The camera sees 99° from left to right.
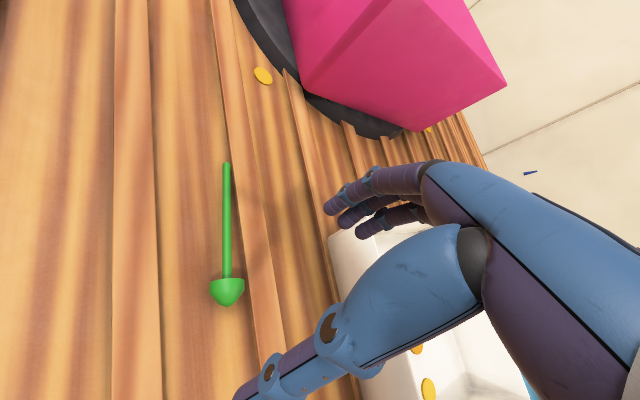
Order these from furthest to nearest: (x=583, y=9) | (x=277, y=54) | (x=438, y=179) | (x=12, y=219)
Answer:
(x=583, y=9), (x=277, y=54), (x=12, y=219), (x=438, y=179)

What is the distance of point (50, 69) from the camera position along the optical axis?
0.283 metres

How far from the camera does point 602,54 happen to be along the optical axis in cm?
112.9

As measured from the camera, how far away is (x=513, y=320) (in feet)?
0.203

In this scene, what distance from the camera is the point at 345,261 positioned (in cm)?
38.1

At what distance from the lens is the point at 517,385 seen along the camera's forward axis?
449 mm

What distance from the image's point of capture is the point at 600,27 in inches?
44.75

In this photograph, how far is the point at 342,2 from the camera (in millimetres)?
411

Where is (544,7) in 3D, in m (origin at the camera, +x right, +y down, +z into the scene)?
(1.045, -0.896, 1.279)

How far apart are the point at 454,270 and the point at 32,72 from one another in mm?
405

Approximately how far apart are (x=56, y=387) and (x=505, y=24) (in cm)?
194.6

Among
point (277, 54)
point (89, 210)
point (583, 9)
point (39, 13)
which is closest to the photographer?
point (89, 210)

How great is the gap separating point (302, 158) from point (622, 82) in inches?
56.25

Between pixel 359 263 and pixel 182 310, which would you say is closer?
pixel 182 310

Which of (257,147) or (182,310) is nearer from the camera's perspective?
(182,310)

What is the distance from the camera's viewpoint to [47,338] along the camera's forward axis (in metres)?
0.213

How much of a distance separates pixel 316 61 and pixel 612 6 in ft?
4.810

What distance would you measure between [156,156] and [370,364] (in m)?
0.323

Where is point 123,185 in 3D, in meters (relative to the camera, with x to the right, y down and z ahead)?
(-0.197, -0.015, 0.275)

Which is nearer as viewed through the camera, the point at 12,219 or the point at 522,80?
the point at 12,219

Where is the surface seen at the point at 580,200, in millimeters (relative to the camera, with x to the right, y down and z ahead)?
(1103, 2, 1163)

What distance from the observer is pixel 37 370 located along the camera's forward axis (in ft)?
0.671

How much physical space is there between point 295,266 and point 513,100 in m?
1.509
